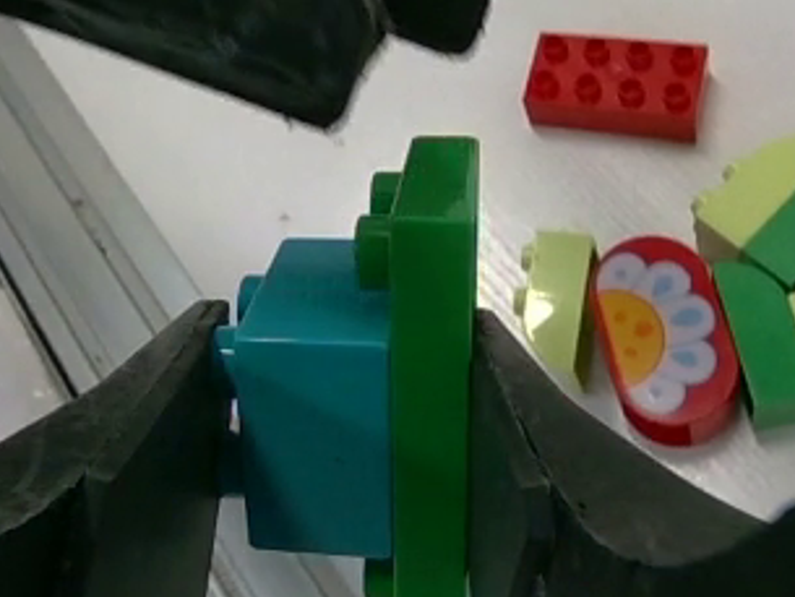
Operator: If your gaze crosses the photo side to side and lands on the red lego near 587,82 earlier than the long green brick near 415,243, which edge is it heading toward, left or right?
Robot: left
Operator: Putting the red lego near 587,82 and the long green brick near 415,243 in a lunchbox without changing their sideways order in the image, on which side does the long green brick near 415,243 end up: left or right?
Robot: left
Operator: If the two objects were actually the same size, which would look bigger in the image, the long green brick near 415,243 or the red lego near 587,82?
Robot: the long green brick
Operator: If someone said the long green brick near 415,243 is farther from the camera than the red lego near 587,82, would they be wrong or right?
Robot: wrong
